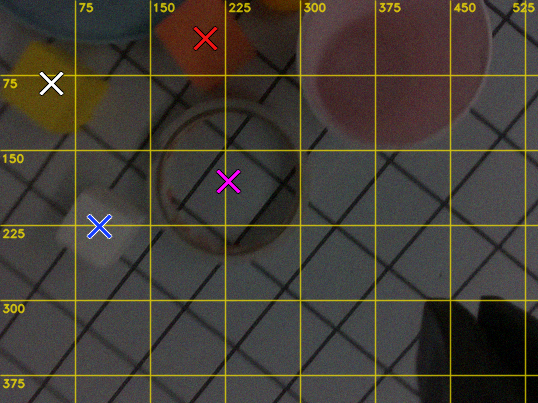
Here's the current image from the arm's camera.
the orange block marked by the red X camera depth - 27.4 cm
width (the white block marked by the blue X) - 3.9 cm
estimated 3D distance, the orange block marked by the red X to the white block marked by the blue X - 12.1 cm
